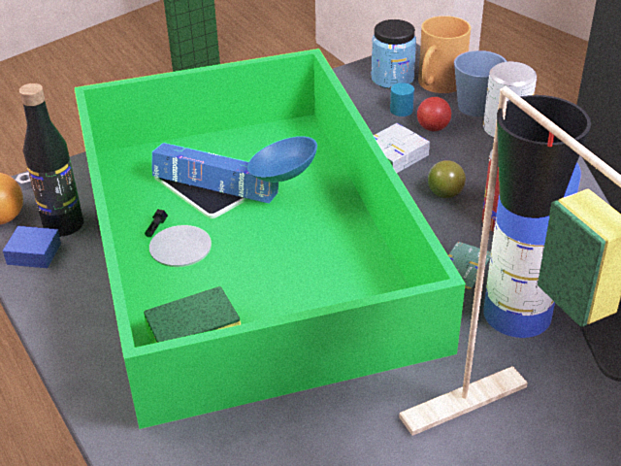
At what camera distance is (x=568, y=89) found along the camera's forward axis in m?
3.377

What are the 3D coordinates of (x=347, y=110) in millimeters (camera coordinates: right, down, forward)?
(56, -184, 1393)

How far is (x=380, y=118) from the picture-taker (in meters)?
1.592

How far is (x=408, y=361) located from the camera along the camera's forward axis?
1151 millimetres

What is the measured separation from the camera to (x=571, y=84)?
3.403 metres

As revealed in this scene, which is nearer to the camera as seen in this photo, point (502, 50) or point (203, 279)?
point (203, 279)

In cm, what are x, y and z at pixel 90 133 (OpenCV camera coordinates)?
(-32.0, -14.5, 135.6)

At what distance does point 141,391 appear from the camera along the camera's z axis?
105.0 cm

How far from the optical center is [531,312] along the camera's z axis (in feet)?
3.804

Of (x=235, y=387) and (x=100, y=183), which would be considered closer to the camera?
(x=235, y=387)

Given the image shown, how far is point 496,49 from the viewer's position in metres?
3.616

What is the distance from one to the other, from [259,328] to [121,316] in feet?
0.525

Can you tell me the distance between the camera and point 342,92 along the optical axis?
143.0 centimetres

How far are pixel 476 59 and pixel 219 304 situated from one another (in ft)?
2.278

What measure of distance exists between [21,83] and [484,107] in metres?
2.387

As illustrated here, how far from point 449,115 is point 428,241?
1.436ft

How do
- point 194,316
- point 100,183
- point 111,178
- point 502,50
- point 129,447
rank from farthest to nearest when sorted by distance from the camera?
point 502,50 > point 111,178 > point 100,183 > point 194,316 > point 129,447

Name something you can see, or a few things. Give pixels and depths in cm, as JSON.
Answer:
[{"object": "box", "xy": [211, 172], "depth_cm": 140.4}, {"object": "cup", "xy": [472, 84], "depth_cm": 154.4}]
